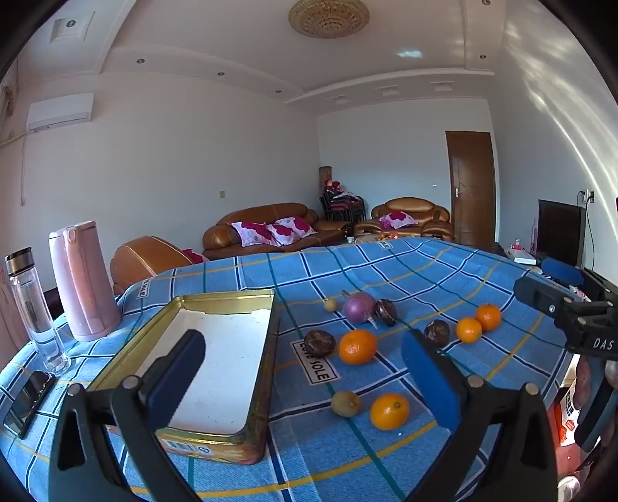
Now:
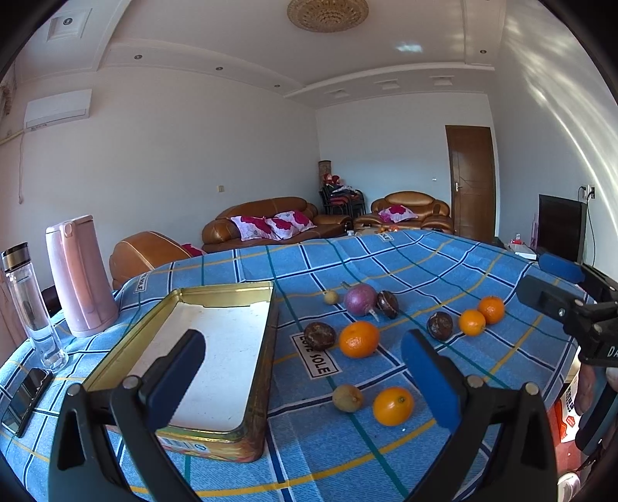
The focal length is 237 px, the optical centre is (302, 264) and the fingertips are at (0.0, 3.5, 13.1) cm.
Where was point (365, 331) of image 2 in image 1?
[364, 339]
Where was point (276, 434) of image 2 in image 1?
[277, 438]
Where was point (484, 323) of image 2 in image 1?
[481, 330]
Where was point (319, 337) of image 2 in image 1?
[319, 344]
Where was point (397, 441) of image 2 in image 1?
[393, 445]
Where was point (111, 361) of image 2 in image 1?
[114, 366]
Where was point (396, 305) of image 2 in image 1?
[395, 313]
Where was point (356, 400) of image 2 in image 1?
[354, 405]
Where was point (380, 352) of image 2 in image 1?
[378, 359]
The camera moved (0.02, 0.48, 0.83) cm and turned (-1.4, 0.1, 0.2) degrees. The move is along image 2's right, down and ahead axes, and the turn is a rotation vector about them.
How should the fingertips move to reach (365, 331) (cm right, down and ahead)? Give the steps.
In image 1: (364, 339)
Lens distortion: small
Without the rotation = (364, 339) rotated by (1.4, -0.1, -0.2) degrees = (363, 332)
Parallax in x = 363 - 365 = -2 px, too small to triangulate
Depth ≈ 25.1 cm
Right of the camera ≈ 7.1 cm
Down from the camera ≈ 7.6 cm
From the fingertips = (right, down, depth) - fingertips = (7.1, 7.6, 25.1) - (0.0, 3.5, 13.1) = (7.1, 4.1, 12.0) cm
Between the fingers? no
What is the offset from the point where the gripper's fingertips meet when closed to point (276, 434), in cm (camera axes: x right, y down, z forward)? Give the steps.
In image 1: (277, 438)
Lens distortion: too large to triangulate
Depth ≈ 16.6 cm
Right of the camera ≈ -2.2 cm
Down from the camera ≈ 14.8 cm
From the fingertips = (right, down, depth) - fingertips = (-2.2, 14.8, 16.6) - (0.0, 3.5, 13.1) = (-2.2, 11.3, 3.5) cm
Between the fingers? no
